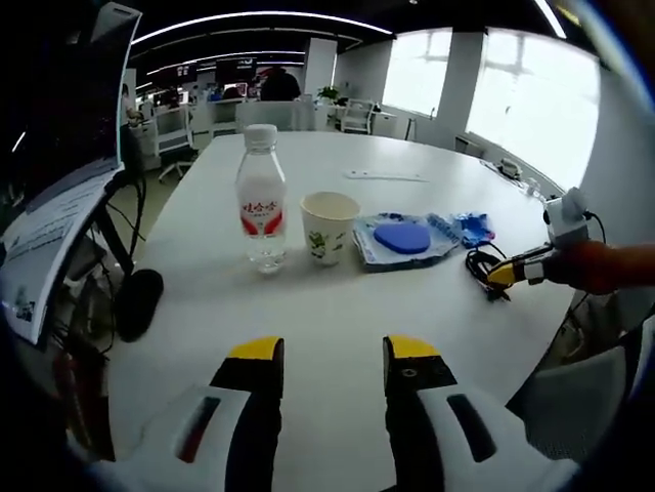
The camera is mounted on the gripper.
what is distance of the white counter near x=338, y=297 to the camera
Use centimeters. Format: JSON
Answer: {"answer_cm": 25.2}
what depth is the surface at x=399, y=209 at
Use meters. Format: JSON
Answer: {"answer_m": 0.442}
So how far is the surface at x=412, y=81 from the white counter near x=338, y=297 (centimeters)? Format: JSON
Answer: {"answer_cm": 433.7}
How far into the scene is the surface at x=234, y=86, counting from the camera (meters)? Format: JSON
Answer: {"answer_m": 2.262}
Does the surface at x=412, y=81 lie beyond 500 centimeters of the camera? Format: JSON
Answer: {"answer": false}
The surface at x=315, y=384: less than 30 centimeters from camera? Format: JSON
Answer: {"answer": true}
